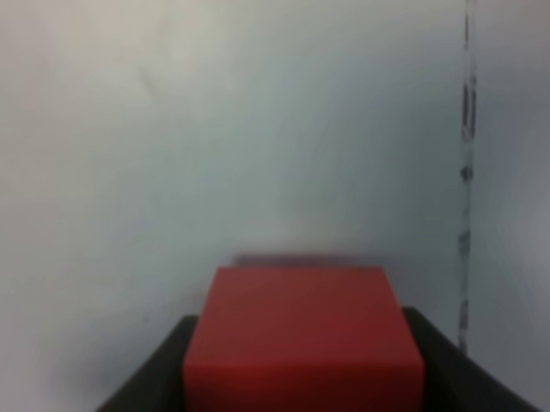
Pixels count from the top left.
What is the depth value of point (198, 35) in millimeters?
122

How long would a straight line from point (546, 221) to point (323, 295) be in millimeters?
67

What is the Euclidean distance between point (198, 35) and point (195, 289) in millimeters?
64

